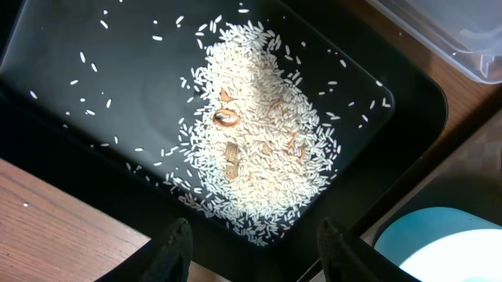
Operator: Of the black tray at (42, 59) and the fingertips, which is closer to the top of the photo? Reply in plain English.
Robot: The black tray at (42, 59) is closer to the top edge than the fingertips.
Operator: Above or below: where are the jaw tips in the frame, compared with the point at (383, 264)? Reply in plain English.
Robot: In the frame, the jaw tips are above the point at (383, 264).
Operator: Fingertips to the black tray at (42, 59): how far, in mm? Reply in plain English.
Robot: Right now, the black tray at (42, 59) is 188 mm from the gripper tips.
